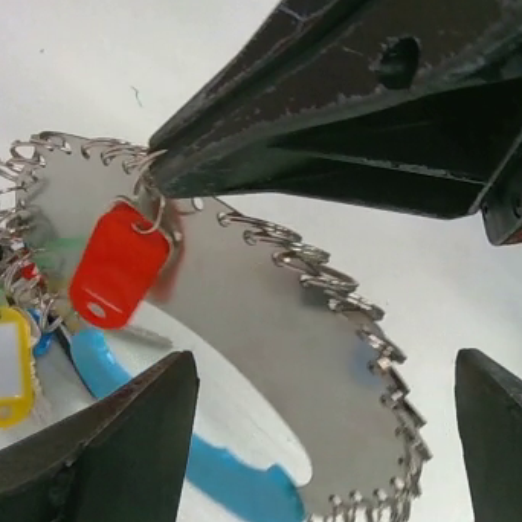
The distance separating the table at <19, 28> and the red tag at <118, 264> is roughly 267 millimetres.
Looking at the table at <19, 28> and the red tag at <118, 264>, the one further back is the table.
The real width of the red tag at <118, 264> is roughly 22 millimetres.
